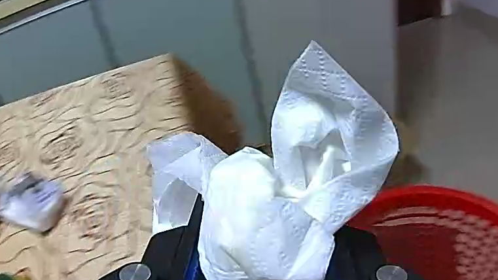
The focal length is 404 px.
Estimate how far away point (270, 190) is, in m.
0.081
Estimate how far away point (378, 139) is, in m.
0.080
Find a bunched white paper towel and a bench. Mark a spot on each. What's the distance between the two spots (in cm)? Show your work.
Bunched white paper towel: pixel (286, 215), depth ≈ 7.5 cm
Bench: pixel (110, 130), depth ≈ 46.5 cm
Offset in the image plane ≈ 19.1 cm
Depth offset = 46.5 - 7.5 = 39.0 cm
Total distance = sqrt(offset in the image plane^2 + depth offset^2) = sqrt(19.1^2 + 39.0^2) = 43.4 cm
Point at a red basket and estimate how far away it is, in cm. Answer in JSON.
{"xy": [476, 248], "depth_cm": 30.1}
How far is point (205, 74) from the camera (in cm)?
116.8
